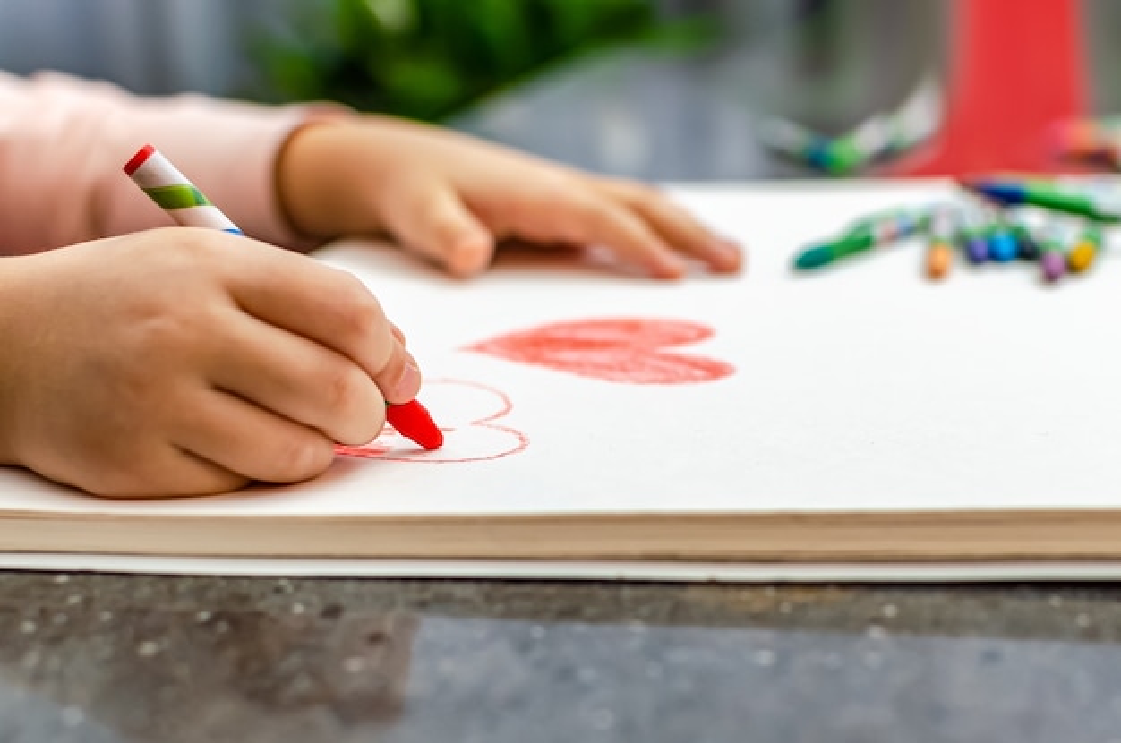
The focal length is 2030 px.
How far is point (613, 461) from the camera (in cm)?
41.4
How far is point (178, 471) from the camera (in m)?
0.402
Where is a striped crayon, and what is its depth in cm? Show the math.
Location: (213, 217)
Opposite edges: (135, 156), (439, 446)
Apparent size = sqrt((439 - 135)^2 + (446 - 156)^2) = 420 px
Real size ≈ 8.6 cm
Depth = focal length * real size / apparent size = 2030 * 8.6 / 420 = 41.6 cm
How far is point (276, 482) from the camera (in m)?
0.410
